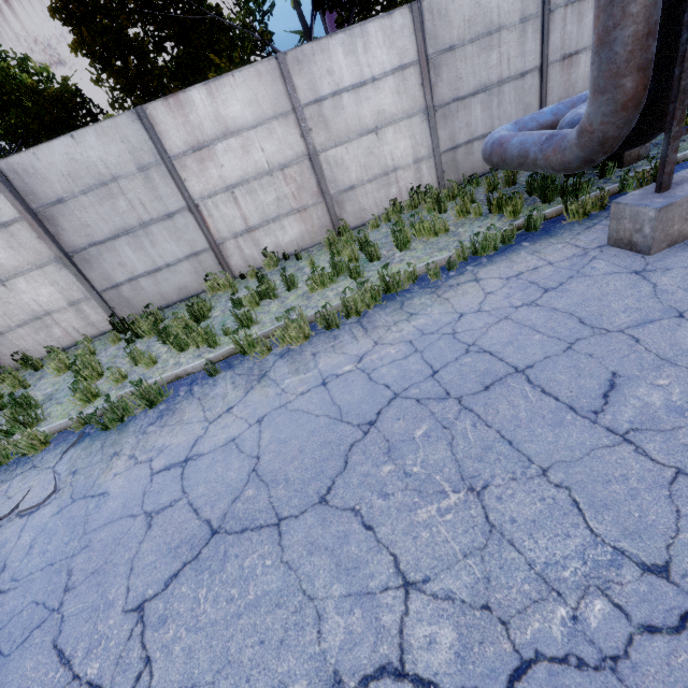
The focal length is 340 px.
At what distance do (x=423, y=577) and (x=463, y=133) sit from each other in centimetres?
927

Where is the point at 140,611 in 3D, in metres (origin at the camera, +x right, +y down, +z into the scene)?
(-1.56, 2.05, 2.64)

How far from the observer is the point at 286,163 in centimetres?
767

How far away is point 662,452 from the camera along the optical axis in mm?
2373

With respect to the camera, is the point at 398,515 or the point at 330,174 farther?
the point at 330,174

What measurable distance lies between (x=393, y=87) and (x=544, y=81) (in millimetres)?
3765

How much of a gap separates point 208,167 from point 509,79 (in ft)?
23.4

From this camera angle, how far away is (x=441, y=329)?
4.28 m

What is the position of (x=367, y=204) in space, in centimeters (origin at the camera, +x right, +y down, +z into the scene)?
(57, -346, 855)

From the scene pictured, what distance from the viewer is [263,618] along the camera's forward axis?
233cm

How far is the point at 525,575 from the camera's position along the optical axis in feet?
6.79

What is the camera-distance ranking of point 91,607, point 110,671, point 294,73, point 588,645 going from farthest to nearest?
point 294,73
point 91,607
point 110,671
point 588,645

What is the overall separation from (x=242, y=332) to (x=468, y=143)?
7185mm

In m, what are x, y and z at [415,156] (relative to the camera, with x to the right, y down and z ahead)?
(1.73, -4.53, 8.31)

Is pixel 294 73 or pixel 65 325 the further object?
pixel 65 325

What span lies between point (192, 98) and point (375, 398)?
699cm

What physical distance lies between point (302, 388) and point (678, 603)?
11.1ft

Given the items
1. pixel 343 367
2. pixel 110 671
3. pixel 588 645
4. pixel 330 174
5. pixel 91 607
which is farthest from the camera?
pixel 330 174

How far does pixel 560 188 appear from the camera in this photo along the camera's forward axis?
614 cm

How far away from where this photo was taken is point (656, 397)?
8.87 feet

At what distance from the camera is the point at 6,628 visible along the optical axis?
9.45 ft

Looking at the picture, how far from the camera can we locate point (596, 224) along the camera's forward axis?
515 cm

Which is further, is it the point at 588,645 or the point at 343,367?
the point at 343,367
